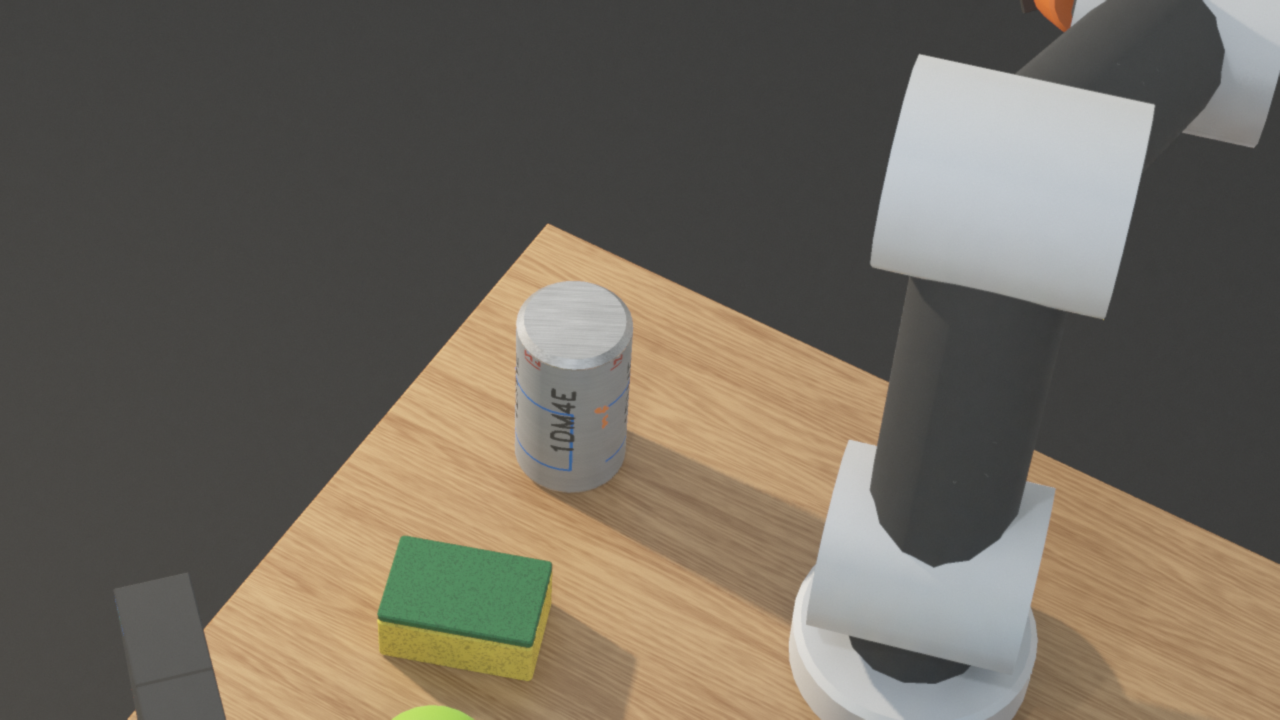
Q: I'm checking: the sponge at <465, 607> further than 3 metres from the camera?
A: no
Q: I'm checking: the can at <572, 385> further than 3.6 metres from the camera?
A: no
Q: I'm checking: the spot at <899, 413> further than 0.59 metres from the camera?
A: yes
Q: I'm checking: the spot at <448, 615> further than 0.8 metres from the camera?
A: yes
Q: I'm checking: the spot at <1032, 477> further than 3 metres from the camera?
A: no
